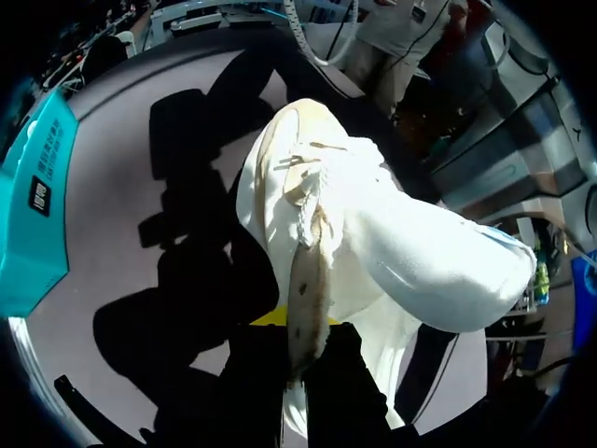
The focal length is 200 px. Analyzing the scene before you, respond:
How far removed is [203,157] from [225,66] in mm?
260

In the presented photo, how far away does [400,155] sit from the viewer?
31.9 cm

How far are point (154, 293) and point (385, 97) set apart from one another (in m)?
1.446

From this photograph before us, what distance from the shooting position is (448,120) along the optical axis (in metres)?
1.453

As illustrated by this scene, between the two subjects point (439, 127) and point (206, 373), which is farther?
point (439, 127)

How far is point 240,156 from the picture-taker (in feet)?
0.787

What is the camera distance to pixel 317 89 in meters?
0.322

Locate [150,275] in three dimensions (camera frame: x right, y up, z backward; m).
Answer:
(-0.164, -0.053, -0.173)

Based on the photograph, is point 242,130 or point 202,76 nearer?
point 242,130

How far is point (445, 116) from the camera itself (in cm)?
144.0

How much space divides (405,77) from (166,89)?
1207 mm

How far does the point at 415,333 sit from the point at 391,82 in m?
1.296

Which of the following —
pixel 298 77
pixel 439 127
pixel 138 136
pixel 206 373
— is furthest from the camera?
pixel 439 127

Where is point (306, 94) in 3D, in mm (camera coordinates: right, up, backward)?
(18, 250, -308)

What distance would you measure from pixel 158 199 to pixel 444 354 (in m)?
0.518

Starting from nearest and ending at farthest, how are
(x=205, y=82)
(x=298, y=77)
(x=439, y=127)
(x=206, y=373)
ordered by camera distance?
(x=206, y=373) < (x=205, y=82) < (x=298, y=77) < (x=439, y=127)

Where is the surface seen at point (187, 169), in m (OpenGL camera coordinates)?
(-0.139, 0.076, -0.218)

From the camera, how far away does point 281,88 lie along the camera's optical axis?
300mm

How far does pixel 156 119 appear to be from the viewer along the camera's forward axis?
0.227 metres

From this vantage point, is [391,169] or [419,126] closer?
[391,169]

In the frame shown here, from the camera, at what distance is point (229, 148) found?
9.42 inches

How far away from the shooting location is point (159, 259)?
0.181 metres

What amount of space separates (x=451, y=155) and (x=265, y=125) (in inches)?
25.88
